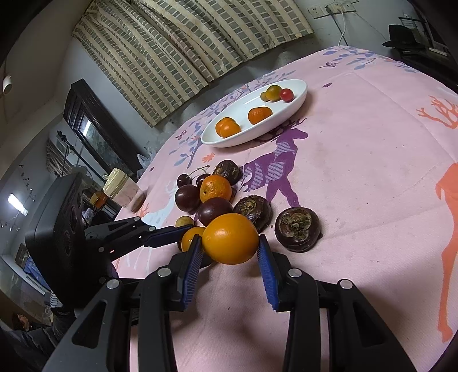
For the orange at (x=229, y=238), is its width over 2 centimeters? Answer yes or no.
yes
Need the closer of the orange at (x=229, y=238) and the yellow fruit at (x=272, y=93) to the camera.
the orange
